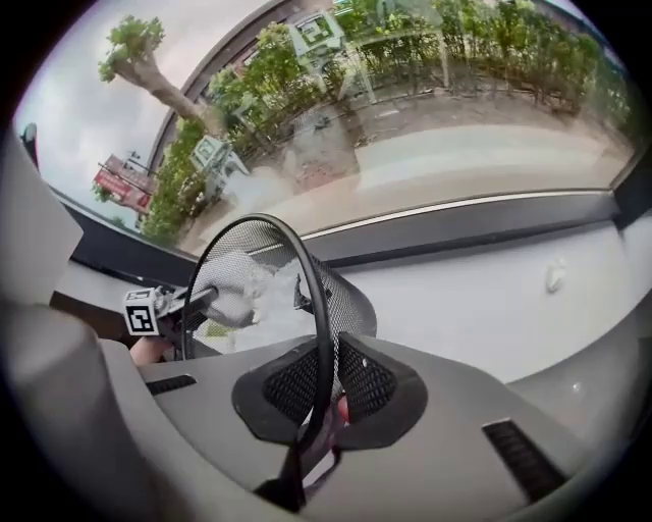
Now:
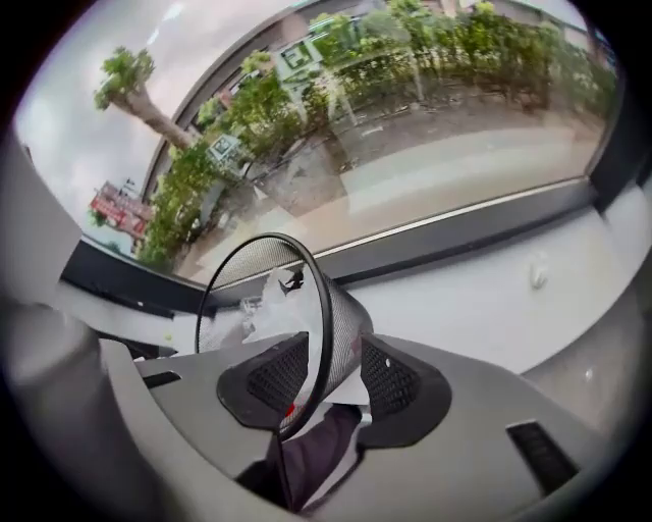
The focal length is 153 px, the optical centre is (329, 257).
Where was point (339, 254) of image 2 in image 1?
[347, 232]
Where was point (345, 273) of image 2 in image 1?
[351, 254]
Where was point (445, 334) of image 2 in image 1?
[452, 329]
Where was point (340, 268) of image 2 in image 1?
[346, 248]
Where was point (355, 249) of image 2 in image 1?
[363, 229]
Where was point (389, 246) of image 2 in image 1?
[402, 228]
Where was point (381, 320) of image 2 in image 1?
[385, 307]
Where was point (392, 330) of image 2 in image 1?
[397, 319]
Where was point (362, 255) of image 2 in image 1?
[371, 236]
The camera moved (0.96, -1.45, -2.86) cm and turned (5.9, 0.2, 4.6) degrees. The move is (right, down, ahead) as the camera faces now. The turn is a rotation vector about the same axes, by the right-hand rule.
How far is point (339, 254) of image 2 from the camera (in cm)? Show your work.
Match in image 1: (347, 232)
Lens distortion: small
With the camera's turn undone = (347, 232) rotated by (-5.9, -0.2, -4.6) degrees = (345, 247)
Disparity in y = 247 − 254 = -7 px, too small to triangulate
Depth ≈ 37.9 cm
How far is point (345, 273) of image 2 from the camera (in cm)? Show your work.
Match in image 1: (351, 254)
Lens distortion: small
With the camera's turn undone = (351, 254) rotated by (-5.9, -0.2, -4.6) degrees = (351, 268)
Disparity in x = 351 − 345 = 6 px, too small to triangulate
Depth ≈ 34.8 cm
